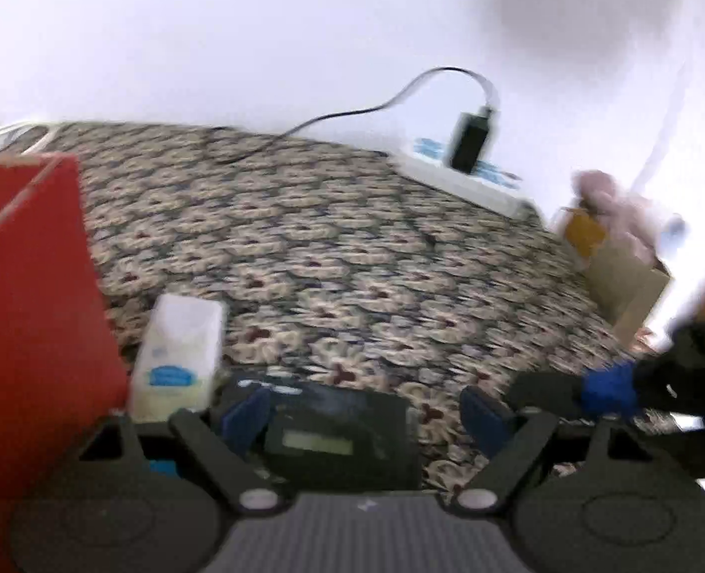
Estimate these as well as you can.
<question>Give the pixel coordinates of the white power strip.</question>
<answer>(463, 178)</answer>
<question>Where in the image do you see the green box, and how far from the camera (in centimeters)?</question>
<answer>There isn't a green box in this view.</answer>
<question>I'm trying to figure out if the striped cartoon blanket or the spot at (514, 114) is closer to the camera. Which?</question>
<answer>I can't find the striped cartoon blanket in this picture.</answer>
<question>Locate the brown box with one point.</question>
<answer>(622, 278)</answer>
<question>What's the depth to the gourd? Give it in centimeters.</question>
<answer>I'd need a view that shows the gourd, and this one doesn't.</answer>
<question>Find the floral cloth and give the pixel.</question>
<answer>(358, 268)</answer>
